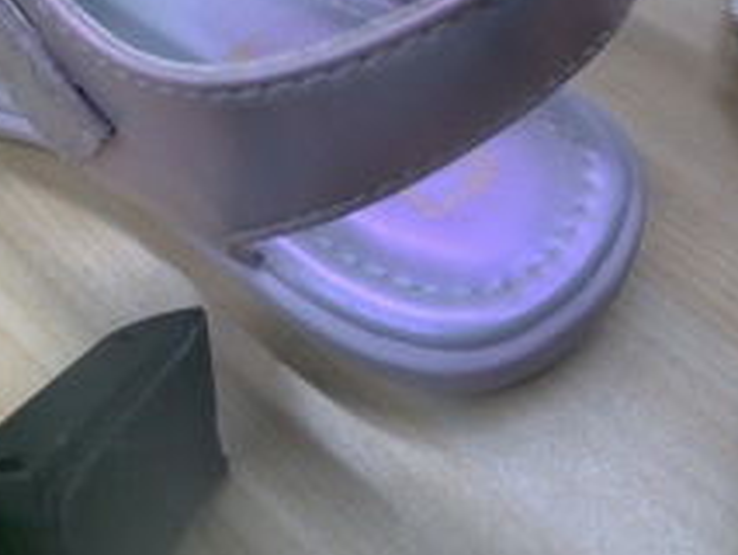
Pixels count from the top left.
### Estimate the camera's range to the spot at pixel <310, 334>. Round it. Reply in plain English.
Depth: 4 in.

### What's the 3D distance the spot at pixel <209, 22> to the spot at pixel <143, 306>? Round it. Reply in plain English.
It's about 2 in.

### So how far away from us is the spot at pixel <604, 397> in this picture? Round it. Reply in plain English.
The camera is 4 in from the spot at pixel <604, 397>.

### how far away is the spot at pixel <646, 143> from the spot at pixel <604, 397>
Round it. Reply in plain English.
Roughly 2 in in a straight line.

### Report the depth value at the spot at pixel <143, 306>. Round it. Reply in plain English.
5 in, roughly.

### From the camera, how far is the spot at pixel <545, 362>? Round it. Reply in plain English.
Estimated at 4 in.

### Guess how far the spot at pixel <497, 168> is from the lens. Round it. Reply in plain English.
Estimated at 4 in.

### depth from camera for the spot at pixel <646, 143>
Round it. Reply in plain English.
It's roughly 5 in from the lens.

